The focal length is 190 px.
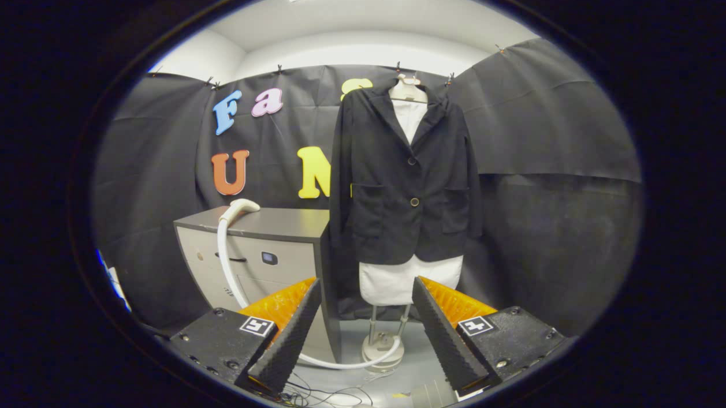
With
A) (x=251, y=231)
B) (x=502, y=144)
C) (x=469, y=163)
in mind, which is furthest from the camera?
(x=502, y=144)

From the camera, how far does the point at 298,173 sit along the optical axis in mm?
927

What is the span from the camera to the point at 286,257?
40.4 centimetres

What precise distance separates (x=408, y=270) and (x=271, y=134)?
98.5cm

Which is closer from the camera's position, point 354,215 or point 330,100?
point 354,215

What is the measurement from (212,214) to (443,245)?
30.67 inches

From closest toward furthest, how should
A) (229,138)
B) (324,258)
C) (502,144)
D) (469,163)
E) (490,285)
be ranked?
(324,258), (469,163), (502,144), (490,285), (229,138)

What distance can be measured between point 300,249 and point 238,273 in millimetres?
239

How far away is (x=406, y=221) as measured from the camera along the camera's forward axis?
49.1 cm

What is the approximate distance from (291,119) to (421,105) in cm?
70.1

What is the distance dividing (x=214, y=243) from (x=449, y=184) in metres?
0.706

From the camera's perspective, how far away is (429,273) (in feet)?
1.614

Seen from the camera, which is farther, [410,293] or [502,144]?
[502,144]

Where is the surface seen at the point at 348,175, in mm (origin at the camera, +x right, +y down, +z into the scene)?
(-40, -92, 510)

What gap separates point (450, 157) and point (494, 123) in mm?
443

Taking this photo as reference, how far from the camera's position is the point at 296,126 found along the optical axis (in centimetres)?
87.2

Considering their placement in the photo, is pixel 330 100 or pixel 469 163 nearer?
pixel 469 163

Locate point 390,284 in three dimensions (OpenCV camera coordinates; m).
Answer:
(0.080, 0.270, 0.495)

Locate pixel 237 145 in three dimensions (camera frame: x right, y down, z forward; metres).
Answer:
(-0.727, -0.393, 0.839)

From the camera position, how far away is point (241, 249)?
39.7cm

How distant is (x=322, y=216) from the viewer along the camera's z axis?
61.0 cm

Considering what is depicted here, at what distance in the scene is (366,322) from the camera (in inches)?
41.08

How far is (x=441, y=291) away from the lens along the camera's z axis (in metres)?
0.114
